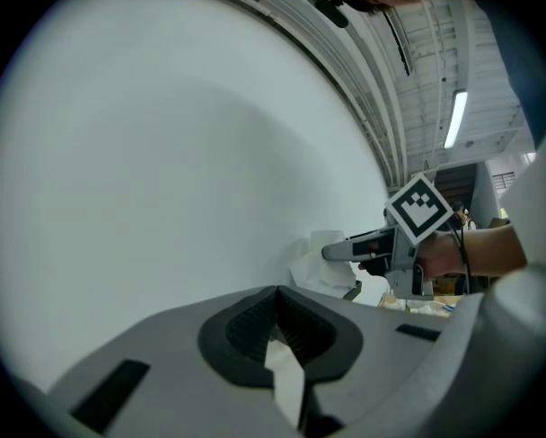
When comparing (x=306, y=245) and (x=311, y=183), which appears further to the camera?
(x=311, y=183)

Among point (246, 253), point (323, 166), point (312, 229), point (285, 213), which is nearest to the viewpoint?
point (246, 253)

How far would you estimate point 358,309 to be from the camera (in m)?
0.061

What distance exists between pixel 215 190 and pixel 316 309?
16.9cm

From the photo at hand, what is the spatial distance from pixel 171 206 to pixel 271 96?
34.1 cm

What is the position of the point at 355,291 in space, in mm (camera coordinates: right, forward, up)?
(152, 210, -134)

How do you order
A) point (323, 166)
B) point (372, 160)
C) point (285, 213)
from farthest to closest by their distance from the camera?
point (372, 160)
point (323, 166)
point (285, 213)

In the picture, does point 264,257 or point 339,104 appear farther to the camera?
point 339,104

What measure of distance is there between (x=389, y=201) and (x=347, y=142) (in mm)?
674

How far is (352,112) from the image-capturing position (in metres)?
1.082

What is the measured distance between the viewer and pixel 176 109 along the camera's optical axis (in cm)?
13.6

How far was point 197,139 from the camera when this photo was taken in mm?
156

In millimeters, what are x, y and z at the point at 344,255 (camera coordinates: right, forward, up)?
(105, 181, -54)

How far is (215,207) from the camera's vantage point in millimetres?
167

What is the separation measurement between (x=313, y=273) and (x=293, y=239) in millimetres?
73

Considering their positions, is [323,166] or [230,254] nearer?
[230,254]

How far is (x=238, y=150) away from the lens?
198 mm

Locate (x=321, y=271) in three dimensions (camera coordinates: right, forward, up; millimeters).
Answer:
(82, 211, -87)

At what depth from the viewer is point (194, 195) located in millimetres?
150

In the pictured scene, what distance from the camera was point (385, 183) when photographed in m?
2.123

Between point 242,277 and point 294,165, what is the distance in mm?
241

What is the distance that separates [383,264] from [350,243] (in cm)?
9.4

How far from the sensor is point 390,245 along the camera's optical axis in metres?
0.145
